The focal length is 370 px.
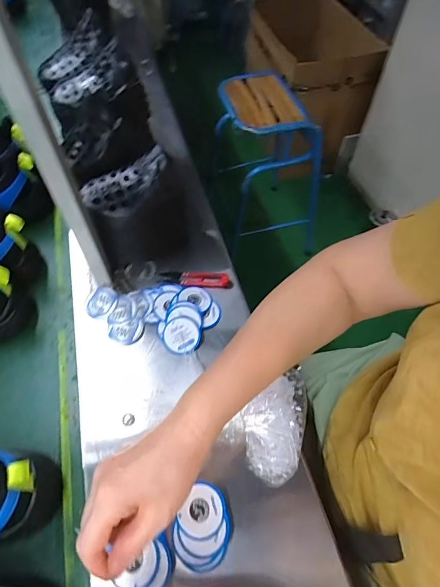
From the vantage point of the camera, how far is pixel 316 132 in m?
1.130

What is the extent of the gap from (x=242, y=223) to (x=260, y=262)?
0.193m

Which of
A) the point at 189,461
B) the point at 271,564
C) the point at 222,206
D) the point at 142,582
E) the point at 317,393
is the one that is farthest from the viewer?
the point at 222,206

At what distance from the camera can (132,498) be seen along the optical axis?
0.880 feet

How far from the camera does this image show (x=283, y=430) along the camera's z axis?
396mm

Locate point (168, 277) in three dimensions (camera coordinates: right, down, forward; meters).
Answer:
(-0.078, -0.024, 0.545)

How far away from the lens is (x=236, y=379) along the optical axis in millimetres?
318

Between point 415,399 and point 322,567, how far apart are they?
53.7 centimetres

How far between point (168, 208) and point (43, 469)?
1.184 ft

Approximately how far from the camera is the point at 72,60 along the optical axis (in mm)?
554

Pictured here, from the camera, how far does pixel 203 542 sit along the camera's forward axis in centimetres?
36.2

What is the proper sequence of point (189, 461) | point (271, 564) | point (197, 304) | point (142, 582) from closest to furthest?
point (189, 461) < point (142, 582) < point (197, 304) < point (271, 564)

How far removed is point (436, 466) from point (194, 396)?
0.189 metres

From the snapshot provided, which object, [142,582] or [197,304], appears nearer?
[142,582]

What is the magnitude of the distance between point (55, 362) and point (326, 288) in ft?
1.228

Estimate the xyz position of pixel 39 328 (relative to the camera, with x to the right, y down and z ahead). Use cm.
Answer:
(-26.7, 5.1, 53.2)

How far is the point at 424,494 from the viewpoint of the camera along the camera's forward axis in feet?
0.912

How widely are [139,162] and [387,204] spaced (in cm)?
140.3

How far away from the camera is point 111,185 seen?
489 mm

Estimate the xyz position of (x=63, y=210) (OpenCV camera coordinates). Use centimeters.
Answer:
(-17.4, -9.3, 39.7)

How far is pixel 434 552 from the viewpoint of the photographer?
0.865ft

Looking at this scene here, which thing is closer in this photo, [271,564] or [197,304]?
[197,304]

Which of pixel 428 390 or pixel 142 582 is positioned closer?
pixel 428 390
